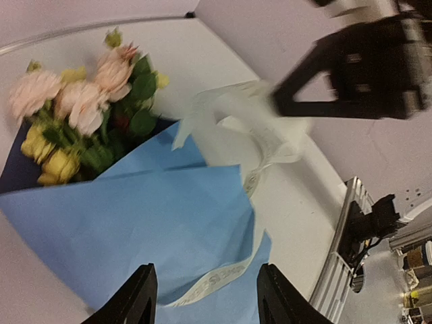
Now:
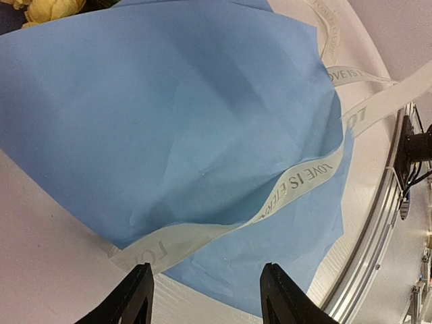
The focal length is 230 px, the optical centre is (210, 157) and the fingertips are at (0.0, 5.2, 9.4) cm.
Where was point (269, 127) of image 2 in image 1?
[192, 248]
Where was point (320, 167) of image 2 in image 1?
[236, 268]
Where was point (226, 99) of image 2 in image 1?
[161, 236]
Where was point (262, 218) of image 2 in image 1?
[189, 302]
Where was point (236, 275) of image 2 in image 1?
out of view
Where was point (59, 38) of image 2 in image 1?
[67, 199]
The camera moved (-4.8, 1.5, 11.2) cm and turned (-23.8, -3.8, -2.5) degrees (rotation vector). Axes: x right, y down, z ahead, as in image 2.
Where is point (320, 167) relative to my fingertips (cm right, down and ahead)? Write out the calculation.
In image 1: (236, 268)
Lens distortion: too large to triangulate
Depth by eye ~ 18.5 cm
Right of the camera ~ 9.7 cm
Down from the camera ~ 0.9 cm
Offset = (right, down, depth) - fingertips = (9.7, 0.9, 18.5) - (0.0, 5.2, 9.4) = (9.7, -4.3, 9.1) cm
Would closing now pinch that exact spot? no
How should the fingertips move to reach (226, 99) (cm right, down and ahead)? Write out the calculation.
In image 1: (161, 236)
Lens distortion: too large to triangulate
Depth by eye ~ 14.3 cm
Right of the camera = (x - centre x) * depth / focal length = (226 - 210) * 14.3 / 230 = 1.0 cm
Down from the camera = (y - centre y) * depth / focal length = (99 - 157) * 14.3 / 230 = -3.6 cm
Offset = (right, down, depth) - fingertips = (1.0, -3.6, 14.3) - (0.0, 5.2, 9.4) = (1.0, -8.8, 4.9) cm
Would closing now pinch that exact spot? no
